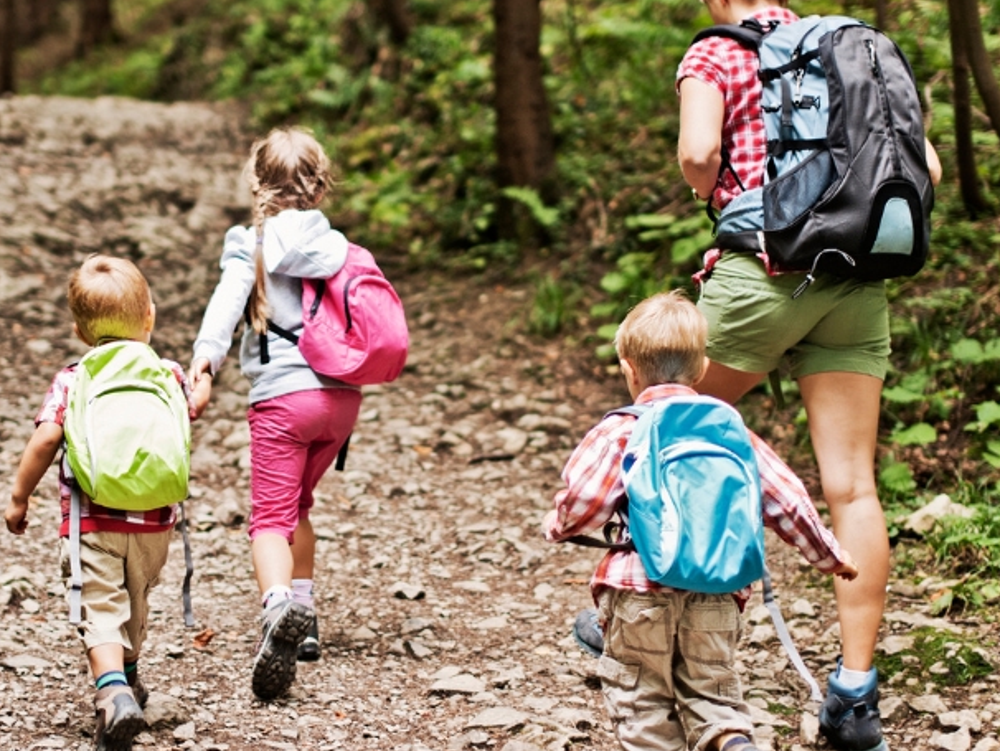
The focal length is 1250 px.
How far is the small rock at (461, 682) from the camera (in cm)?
441.8
